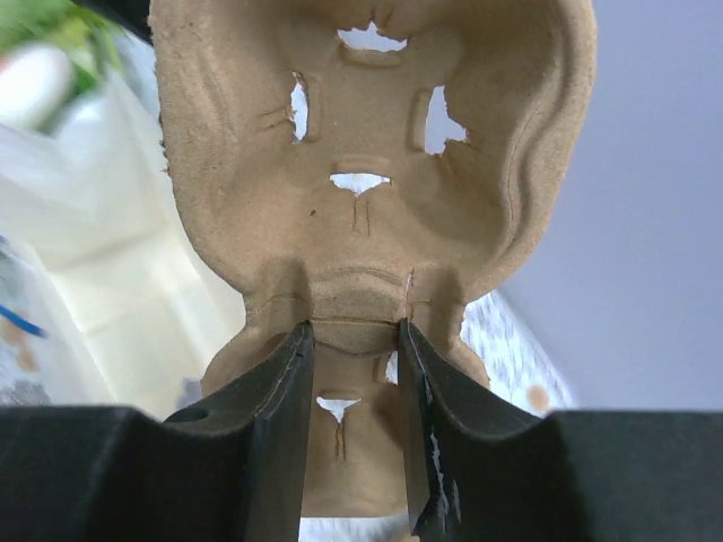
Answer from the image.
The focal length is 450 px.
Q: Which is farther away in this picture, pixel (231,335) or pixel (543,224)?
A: Pixel (231,335).
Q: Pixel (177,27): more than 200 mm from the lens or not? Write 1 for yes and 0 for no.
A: 0
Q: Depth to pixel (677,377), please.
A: Around 526 mm.
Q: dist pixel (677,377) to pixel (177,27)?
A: Around 624 mm.
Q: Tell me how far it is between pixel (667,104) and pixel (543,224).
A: Around 423 mm.
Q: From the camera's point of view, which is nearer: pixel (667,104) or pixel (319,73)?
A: Pixel (319,73).
